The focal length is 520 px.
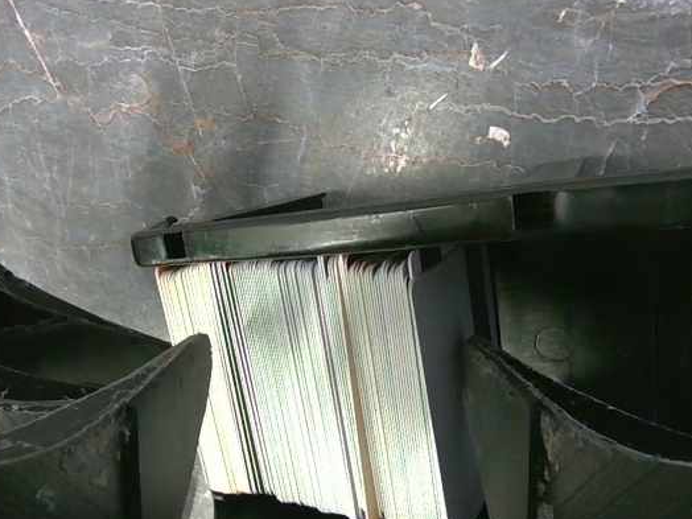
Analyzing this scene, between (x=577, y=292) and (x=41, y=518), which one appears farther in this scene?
(x=577, y=292)

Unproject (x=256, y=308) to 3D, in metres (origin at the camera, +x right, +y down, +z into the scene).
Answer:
(-0.027, 0.015, 0.157)

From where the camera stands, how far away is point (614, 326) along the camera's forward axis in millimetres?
165

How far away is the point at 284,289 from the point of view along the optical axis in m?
0.151

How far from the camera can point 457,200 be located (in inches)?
3.91

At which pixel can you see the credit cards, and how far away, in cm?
(316,390), 15.5 cm

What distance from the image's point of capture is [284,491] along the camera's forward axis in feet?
0.559

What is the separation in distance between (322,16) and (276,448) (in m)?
0.150

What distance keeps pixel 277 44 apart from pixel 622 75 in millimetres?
118

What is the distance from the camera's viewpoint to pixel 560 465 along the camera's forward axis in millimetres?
80

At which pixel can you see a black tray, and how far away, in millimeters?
(449, 214), 99 millimeters

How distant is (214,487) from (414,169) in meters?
0.136

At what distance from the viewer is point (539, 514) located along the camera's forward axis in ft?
0.289

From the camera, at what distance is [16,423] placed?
16.4 cm

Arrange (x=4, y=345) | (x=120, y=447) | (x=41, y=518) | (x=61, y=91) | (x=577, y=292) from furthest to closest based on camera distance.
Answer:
(x=61, y=91), (x=4, y=345), (x=577, y=292), (x=120, y=447), (x=41, y=518)

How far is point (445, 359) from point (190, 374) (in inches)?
2.80

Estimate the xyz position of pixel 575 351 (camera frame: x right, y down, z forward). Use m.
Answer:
(0.077, 0.031, 0.173)

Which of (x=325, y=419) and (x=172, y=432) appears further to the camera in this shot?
(x=325, y=419)

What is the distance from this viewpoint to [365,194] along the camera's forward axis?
19.5 centimetres
